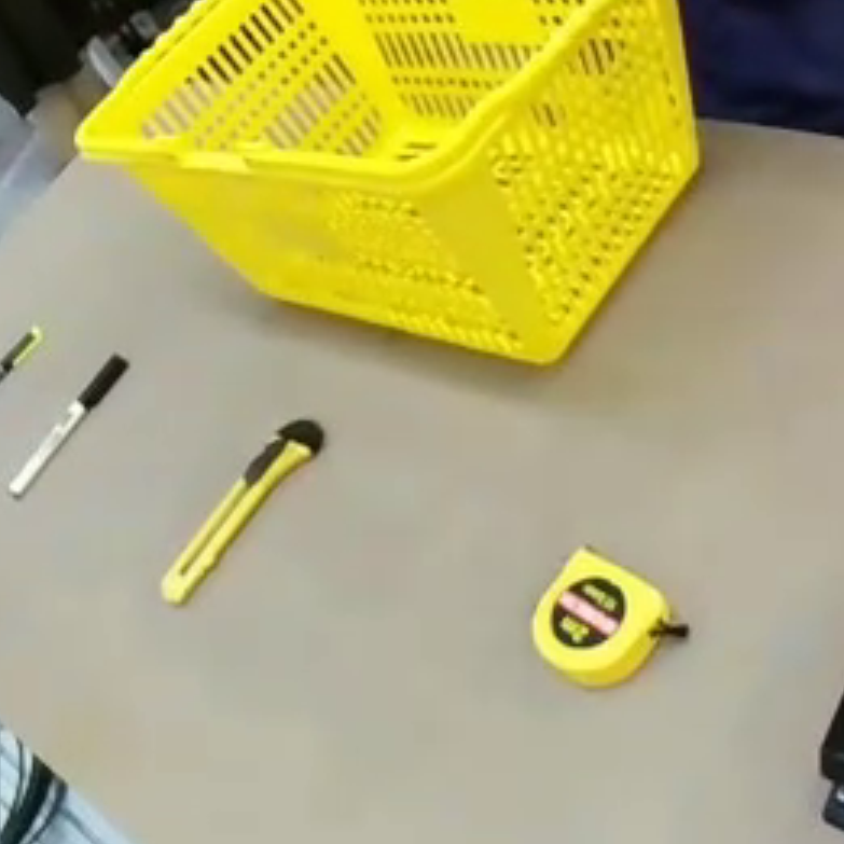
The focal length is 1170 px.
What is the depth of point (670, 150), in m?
0.68
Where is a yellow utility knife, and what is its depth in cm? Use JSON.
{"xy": [295, 444], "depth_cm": 72.9}
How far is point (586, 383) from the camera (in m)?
0.67
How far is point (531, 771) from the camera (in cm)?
55.4
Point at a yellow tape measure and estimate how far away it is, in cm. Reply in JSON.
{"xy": [606, 616], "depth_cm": 55.6}
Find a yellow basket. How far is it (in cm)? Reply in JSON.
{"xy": [370, 121], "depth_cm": 85.8}
